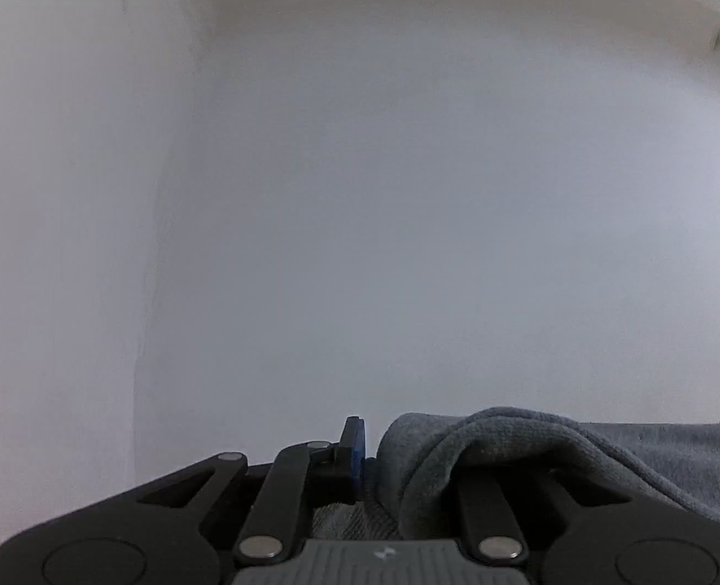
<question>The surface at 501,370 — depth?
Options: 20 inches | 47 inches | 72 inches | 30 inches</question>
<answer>30 inches</answer>
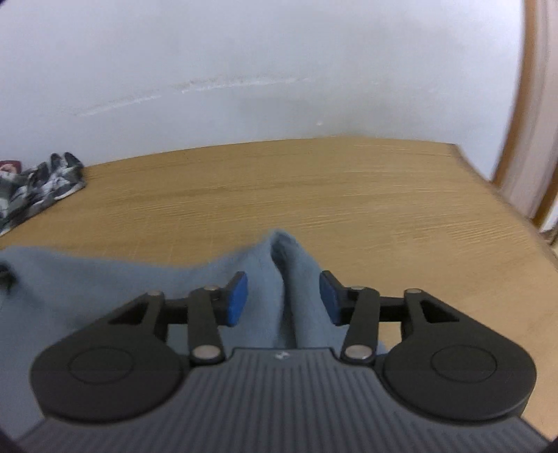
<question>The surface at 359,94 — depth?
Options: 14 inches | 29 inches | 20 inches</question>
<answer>20 inches</answer>
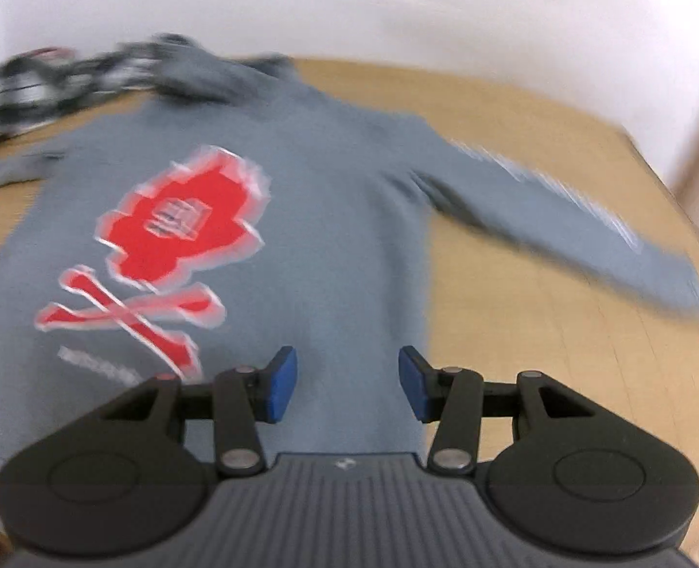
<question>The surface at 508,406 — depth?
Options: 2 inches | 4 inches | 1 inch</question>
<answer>4 inches</answer>
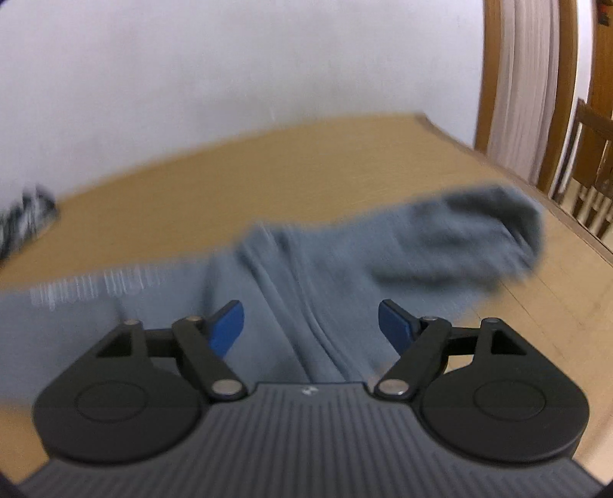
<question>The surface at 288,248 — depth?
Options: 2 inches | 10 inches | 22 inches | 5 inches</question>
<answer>10 inches</answer>
